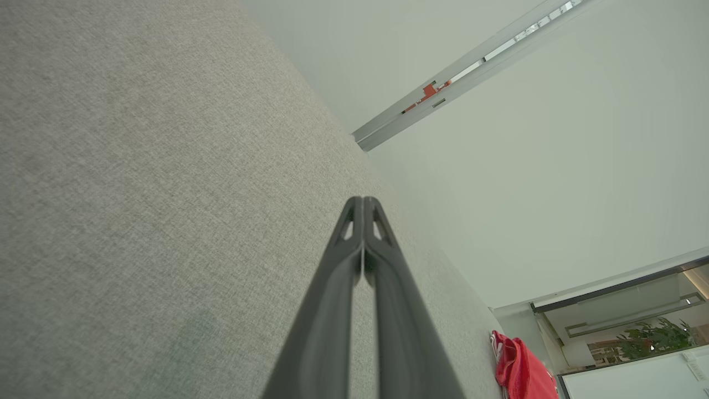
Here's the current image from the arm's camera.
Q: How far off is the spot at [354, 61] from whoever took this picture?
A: 67.6 cm.
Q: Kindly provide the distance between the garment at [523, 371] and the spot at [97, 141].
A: 63.2 cm.
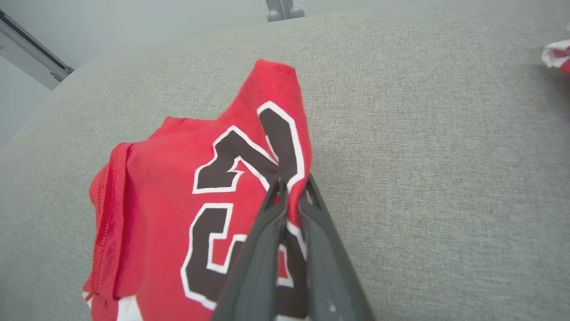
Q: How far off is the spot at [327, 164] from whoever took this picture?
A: 17.9 cm.
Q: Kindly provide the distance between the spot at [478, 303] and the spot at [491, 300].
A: 0.8 cm.
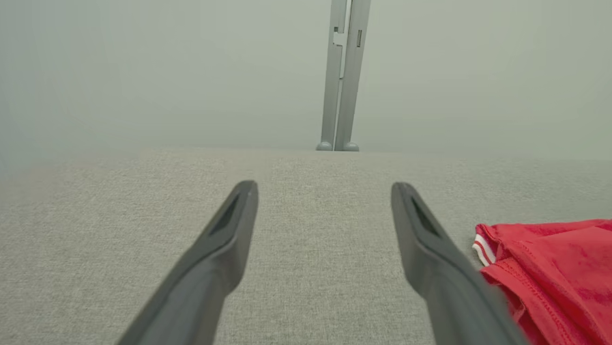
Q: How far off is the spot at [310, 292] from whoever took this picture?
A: 25.3 cm.
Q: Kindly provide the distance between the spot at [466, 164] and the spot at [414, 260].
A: 43.4 cm.
